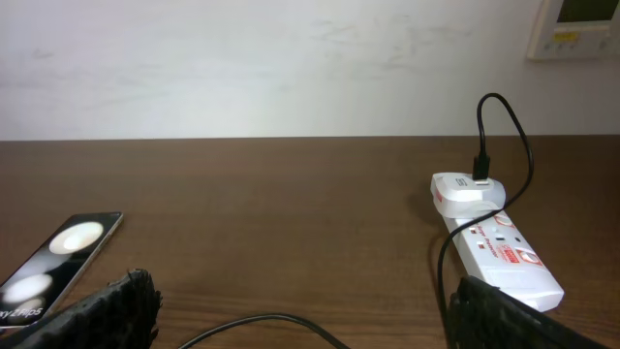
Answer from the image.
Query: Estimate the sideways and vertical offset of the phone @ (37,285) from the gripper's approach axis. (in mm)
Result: It's 272 millimeters to the left and 161 millimeters down.
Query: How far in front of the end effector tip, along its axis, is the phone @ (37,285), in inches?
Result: Around 6.5 inches forward.
